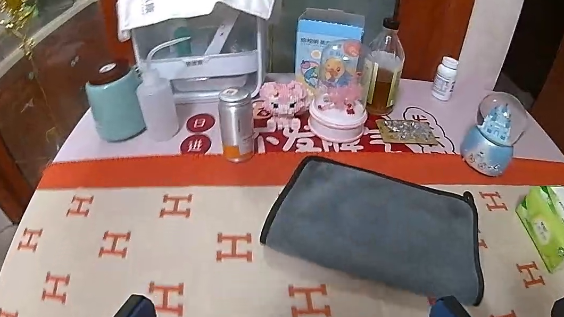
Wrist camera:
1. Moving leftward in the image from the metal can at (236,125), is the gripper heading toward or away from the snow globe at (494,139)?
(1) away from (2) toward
(1) away from
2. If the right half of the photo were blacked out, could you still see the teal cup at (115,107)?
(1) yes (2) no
(1) yes
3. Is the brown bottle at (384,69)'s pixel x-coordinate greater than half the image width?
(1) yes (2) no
(1) yes
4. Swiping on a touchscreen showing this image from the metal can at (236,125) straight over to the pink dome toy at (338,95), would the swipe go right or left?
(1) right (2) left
(1) right
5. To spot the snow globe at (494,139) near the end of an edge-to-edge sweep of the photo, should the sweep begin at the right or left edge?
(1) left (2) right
(1) left
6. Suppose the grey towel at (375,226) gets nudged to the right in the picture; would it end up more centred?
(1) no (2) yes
(1) no
